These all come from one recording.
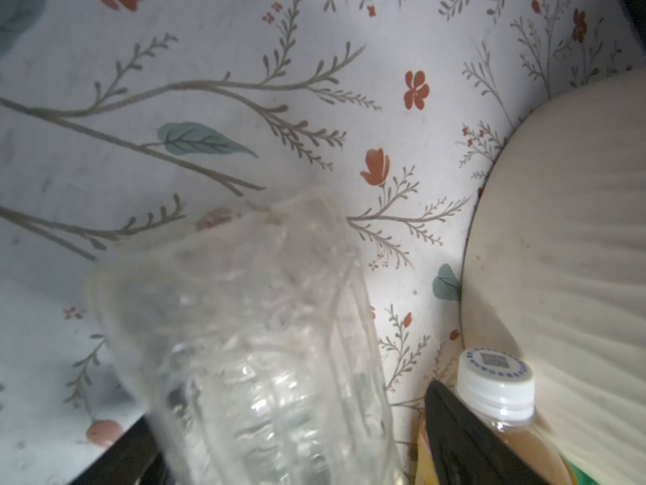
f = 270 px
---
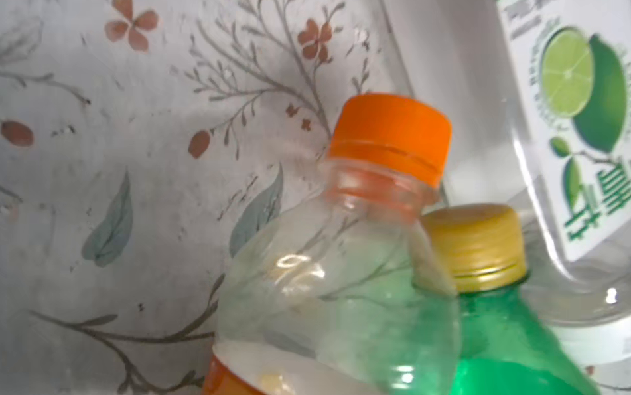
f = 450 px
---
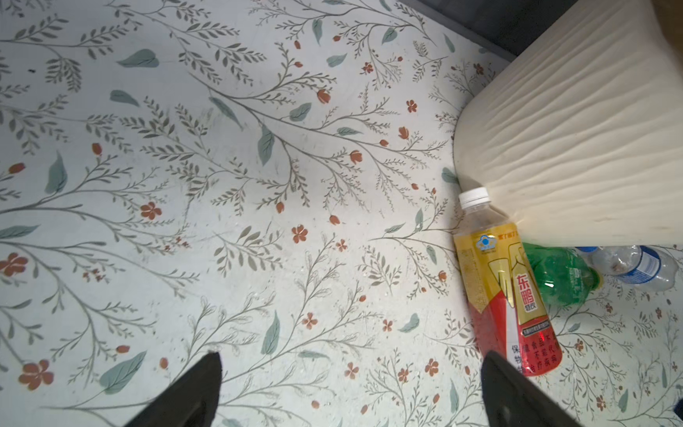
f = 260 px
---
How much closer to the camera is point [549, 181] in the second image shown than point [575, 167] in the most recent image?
7.0 cm.

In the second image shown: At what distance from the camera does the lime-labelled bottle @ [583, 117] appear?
15.0 cm.

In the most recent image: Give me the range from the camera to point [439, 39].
37.7 cm.

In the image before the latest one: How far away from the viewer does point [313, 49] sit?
15.1 cm.

